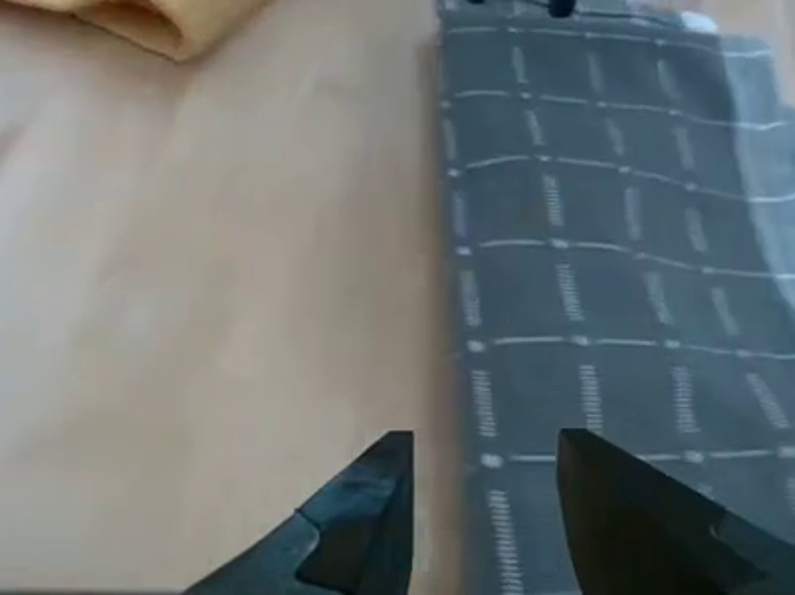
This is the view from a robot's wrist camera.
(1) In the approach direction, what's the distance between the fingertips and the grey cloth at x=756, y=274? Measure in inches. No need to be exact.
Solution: 5 in
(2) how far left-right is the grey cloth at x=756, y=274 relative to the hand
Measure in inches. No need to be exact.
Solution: Right: 4 in
